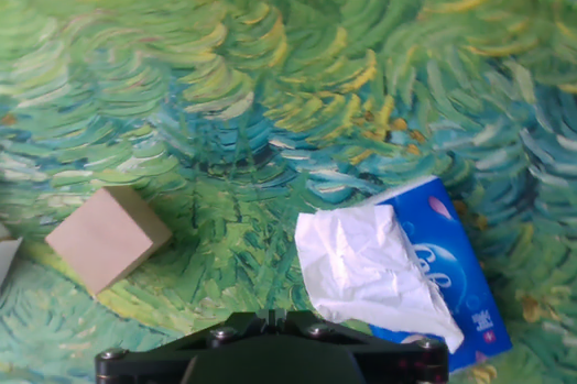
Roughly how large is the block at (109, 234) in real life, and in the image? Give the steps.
Real span ≈ 7.7 cm
Opposite edges: (72, 267), (146, 203)
Span in pixels = √((146 − 72)² + (267 − 203)²) = 98 px
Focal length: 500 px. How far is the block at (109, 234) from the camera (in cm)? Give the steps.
Distance = focal length × real span ÷ span in pixels = 500 × 7.7 ÷ 98 = 39.3 cm
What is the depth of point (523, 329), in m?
0.424
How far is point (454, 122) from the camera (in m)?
0.425
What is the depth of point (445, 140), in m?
0.425
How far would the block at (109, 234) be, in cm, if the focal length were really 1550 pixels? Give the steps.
Distance = focal length × real span ÷ span in pixels = 1550 × 7.7 ÷ 98 = 121.8 cm
